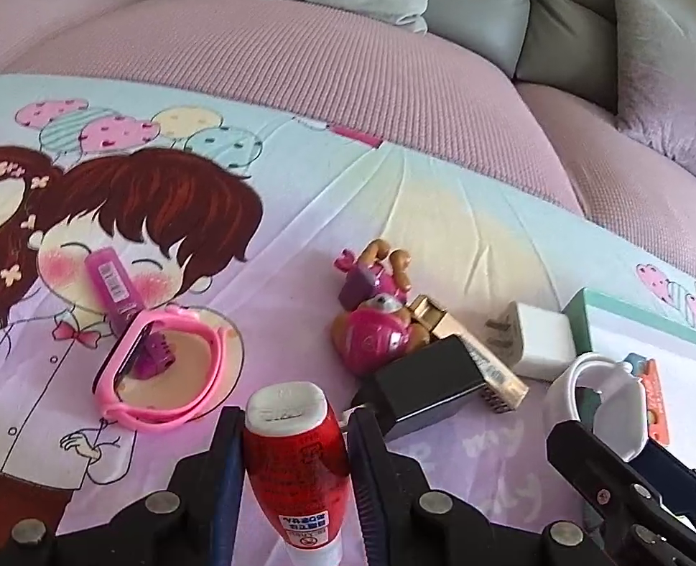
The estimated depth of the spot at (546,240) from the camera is 35.1 centimetres.
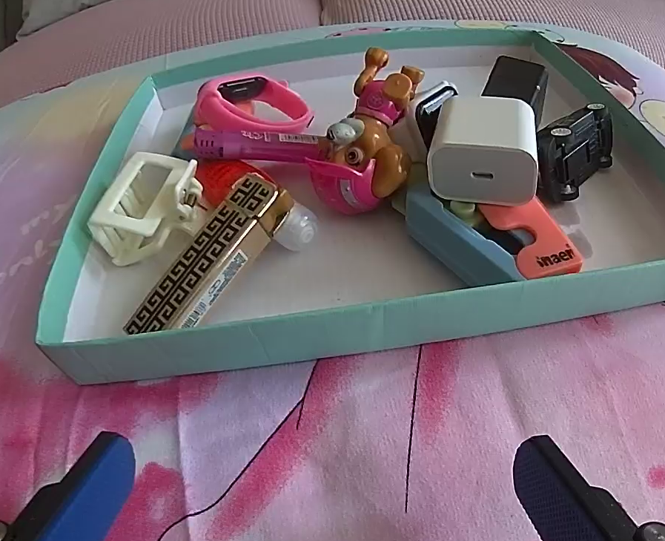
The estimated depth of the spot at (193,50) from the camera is 41.0 centimetres.
